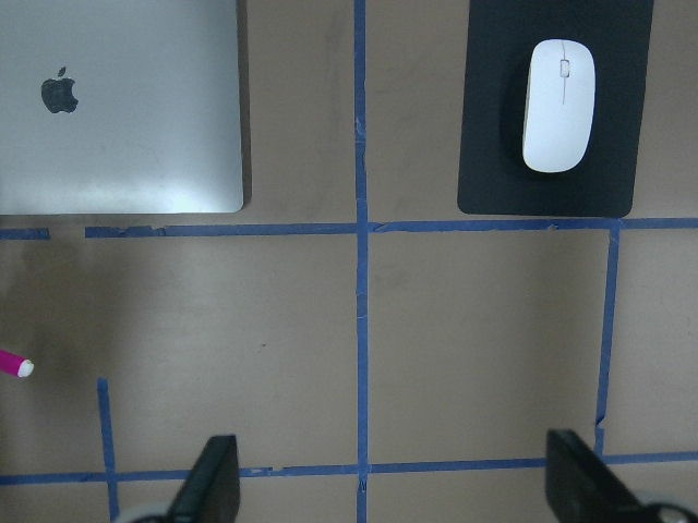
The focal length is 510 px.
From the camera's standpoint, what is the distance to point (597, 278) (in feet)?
1.59

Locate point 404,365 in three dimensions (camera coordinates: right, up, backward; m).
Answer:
(0.051, -0.101, -0.490)

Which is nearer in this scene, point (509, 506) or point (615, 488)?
point (615, 488)

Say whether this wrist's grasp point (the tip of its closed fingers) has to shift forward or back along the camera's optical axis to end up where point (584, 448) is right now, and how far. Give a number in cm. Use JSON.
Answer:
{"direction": "back", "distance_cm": 2.9}

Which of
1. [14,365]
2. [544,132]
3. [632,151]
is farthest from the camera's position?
[632,151]

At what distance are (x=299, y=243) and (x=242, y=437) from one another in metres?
0.20

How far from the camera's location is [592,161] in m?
0.47

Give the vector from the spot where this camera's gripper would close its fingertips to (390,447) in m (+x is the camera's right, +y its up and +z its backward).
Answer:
(0.028, -0.127, -0.343)

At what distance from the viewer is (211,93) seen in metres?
0.44

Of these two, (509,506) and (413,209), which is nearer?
(413,209)

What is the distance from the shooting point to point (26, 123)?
0.43 metres

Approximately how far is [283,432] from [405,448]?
0.400 feet

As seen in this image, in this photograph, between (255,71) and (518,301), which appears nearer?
(255,71)

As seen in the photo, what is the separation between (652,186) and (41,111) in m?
0.55

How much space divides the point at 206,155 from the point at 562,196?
32.5 cm

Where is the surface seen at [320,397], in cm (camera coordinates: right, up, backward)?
(-3.0, -13.2, -49.2)

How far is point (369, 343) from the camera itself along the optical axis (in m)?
0.48

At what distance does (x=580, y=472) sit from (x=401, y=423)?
393 millimetres

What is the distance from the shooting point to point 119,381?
48.1 centimetres

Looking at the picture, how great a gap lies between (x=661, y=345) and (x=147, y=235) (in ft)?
1.65

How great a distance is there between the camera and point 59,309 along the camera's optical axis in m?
0.47

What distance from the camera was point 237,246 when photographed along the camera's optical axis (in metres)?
0.47

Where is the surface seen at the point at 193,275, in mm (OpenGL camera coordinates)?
(-145, -13, -468)

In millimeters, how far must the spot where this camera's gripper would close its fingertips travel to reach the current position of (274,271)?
325

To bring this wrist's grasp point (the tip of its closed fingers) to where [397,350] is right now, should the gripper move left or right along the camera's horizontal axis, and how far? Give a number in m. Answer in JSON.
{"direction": "right", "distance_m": 0.033}

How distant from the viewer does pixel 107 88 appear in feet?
1.42

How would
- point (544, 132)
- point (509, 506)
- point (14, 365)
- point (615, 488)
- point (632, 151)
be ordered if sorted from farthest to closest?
point (509, 506) → point (632, 151) → point (544, 132) → point (14, 365) → point (615, 488)
